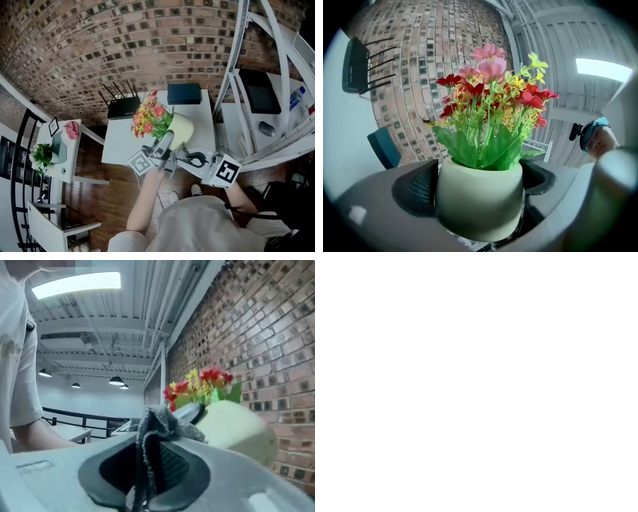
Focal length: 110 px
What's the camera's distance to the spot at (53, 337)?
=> 6.0 feet
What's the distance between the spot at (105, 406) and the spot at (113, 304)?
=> 12.4 feet
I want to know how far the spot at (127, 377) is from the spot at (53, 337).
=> 10.2 feet
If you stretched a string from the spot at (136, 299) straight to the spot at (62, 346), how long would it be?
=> 7.7 feet
